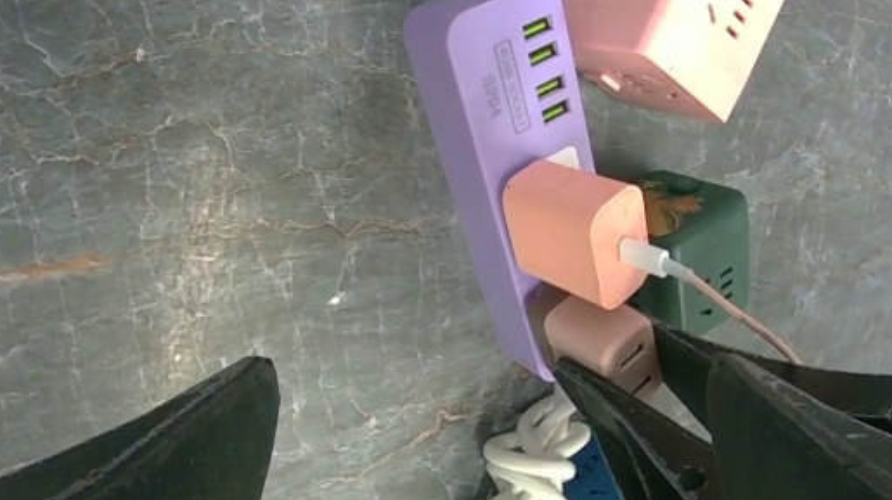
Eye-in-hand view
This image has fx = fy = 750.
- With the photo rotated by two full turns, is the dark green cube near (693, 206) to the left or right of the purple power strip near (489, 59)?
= right
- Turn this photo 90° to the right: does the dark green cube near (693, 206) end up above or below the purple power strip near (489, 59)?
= below
